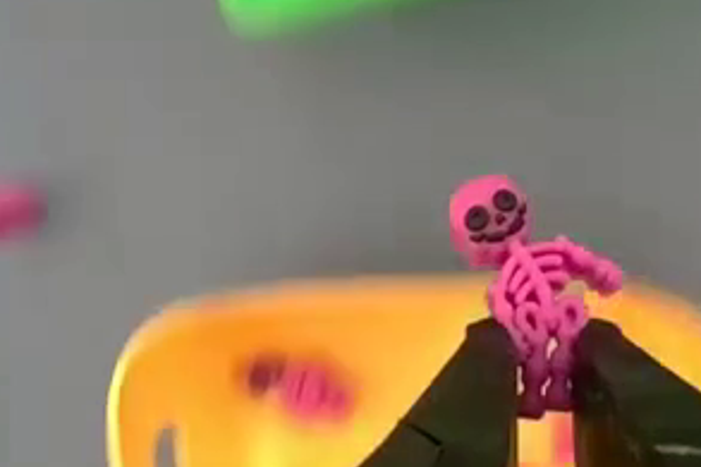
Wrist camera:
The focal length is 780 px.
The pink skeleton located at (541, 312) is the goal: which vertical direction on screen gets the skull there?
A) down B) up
A) down
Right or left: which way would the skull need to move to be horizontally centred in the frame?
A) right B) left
B) left
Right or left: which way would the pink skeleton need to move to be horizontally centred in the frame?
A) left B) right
A) left
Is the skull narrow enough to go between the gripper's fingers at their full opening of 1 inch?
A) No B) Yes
B) Yes
